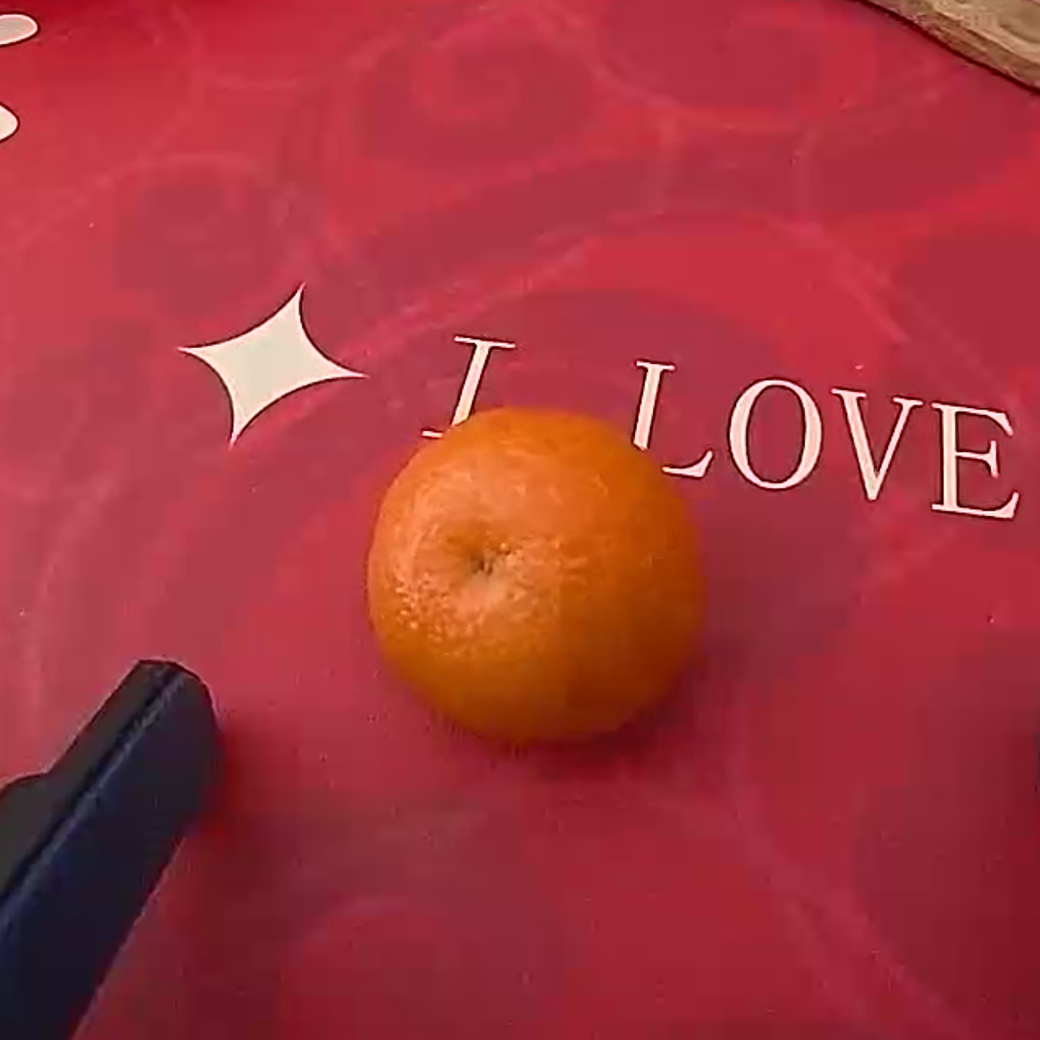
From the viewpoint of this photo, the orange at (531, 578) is 0.090 m away.
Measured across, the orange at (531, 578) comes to 0.033 m.
